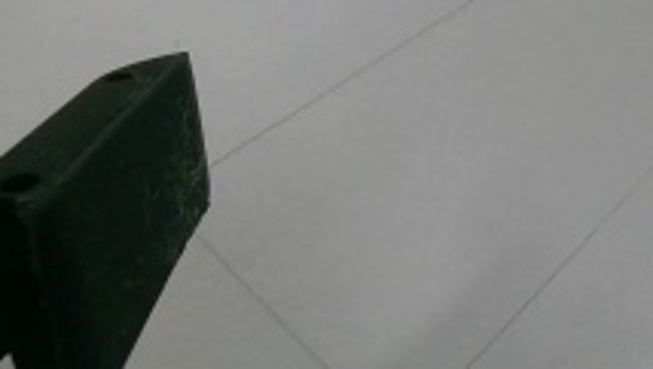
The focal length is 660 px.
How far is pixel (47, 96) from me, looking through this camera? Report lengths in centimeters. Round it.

Maybe 22 cm.

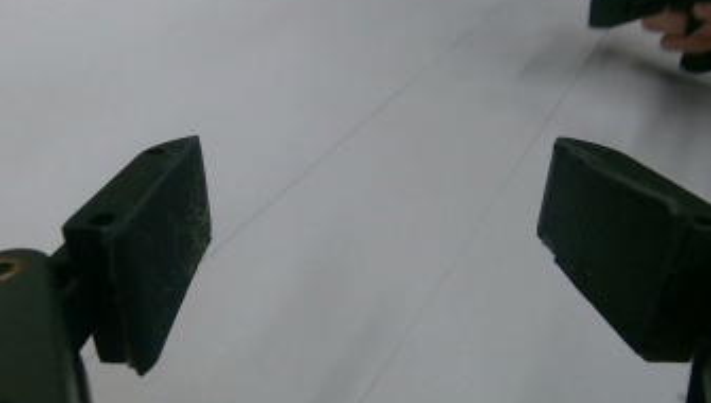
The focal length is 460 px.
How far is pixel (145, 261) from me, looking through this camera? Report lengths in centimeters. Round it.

Maybe 8 cm.

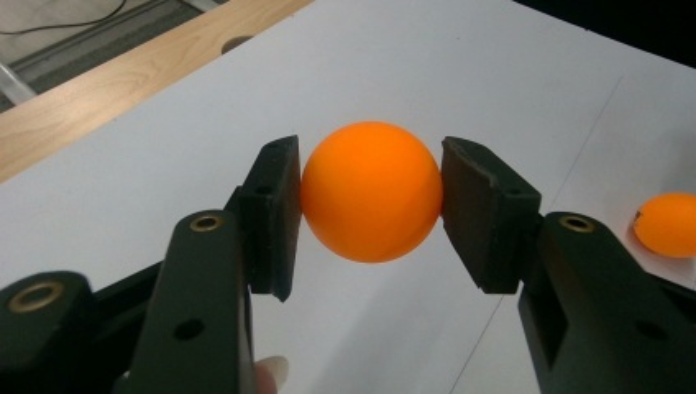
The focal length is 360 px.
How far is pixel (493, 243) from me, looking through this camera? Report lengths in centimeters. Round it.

Maybe 8 cm.

